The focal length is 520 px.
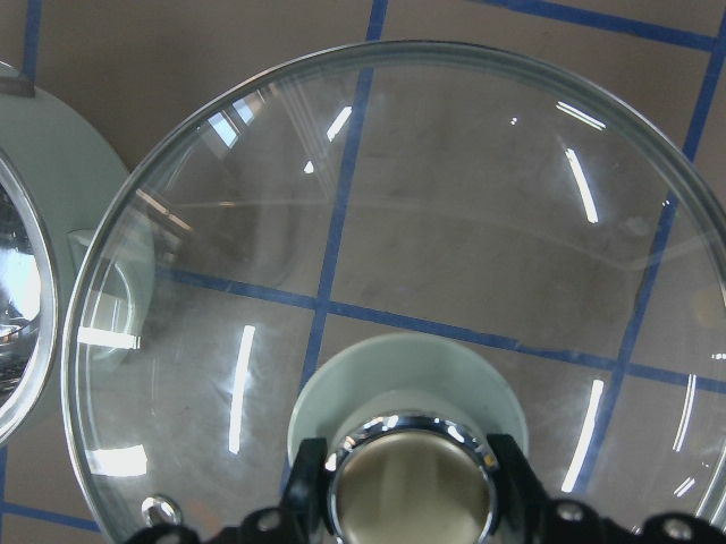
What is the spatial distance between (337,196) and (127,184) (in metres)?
0.17

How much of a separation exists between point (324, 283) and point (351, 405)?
24.9 centimetres

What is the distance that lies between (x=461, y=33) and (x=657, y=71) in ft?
0.46

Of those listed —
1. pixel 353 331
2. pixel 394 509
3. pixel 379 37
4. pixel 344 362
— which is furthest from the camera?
pixel 353 331

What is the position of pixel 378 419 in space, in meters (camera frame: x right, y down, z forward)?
(0.002, 0.039, 0.134)

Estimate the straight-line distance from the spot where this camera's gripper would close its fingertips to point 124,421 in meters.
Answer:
0.12

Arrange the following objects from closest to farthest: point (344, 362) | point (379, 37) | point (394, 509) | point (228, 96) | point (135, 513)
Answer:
point (394, 509) < point (344, 362) < point (228, 96) < point (135, 513) < point (379, 37)

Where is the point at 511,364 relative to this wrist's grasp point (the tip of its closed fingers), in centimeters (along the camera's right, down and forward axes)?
(9.7, 1.4, 24.3)

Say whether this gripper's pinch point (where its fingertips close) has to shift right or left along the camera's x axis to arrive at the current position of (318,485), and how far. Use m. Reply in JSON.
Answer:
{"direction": "left", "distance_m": 0.024}

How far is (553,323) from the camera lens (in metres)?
0.40

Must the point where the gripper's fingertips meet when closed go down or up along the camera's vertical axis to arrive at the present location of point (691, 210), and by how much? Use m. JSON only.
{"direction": "up", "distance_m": 0.080}

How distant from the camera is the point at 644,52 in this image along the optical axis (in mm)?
361

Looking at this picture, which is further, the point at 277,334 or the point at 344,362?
the point at 277,334

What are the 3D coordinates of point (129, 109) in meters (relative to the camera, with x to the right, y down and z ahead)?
(-0.175, -0.116, 0.382)

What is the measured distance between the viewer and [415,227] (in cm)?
34.9

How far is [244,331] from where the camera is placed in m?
0.36

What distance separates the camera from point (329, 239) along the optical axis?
0.37 metres

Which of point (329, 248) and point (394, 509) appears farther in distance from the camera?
point (329, 248)

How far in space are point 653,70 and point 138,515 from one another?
0.40 metres

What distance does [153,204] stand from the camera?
19.9cm

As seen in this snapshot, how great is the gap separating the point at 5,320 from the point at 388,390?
34.5 centimetres

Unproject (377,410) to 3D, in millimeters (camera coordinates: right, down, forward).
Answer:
(2, 38, 139)

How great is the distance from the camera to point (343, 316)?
0.41 meters

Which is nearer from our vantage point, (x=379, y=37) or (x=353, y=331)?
(x=379, y=37)

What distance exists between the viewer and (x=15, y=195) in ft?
0.87

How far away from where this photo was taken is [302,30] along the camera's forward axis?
0.37 m

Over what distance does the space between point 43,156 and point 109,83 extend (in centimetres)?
11.9
